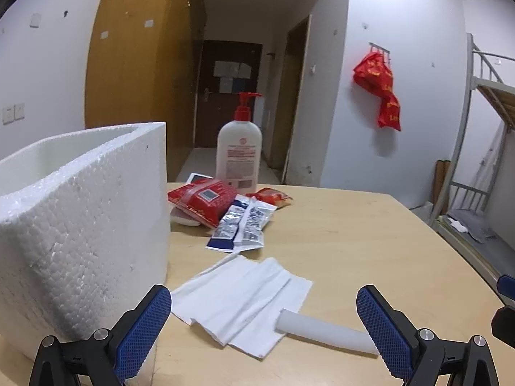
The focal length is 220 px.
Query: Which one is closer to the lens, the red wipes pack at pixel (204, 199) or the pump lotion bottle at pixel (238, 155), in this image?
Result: I'd say the red wipes pack.
